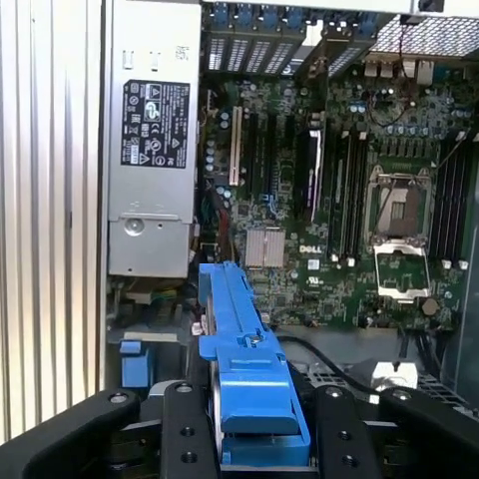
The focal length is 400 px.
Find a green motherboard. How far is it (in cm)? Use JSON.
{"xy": [315, 182], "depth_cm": 39.2}
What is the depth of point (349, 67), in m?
0.44
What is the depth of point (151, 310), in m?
0.39
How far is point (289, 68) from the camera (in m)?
0.42
